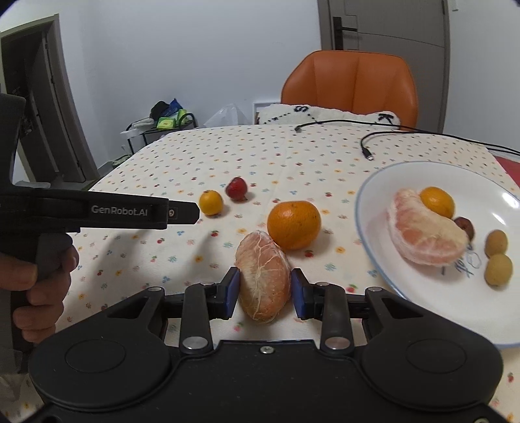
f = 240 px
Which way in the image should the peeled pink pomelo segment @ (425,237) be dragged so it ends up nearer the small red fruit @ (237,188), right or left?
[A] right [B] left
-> B
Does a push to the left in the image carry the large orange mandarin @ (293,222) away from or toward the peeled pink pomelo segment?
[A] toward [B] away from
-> B
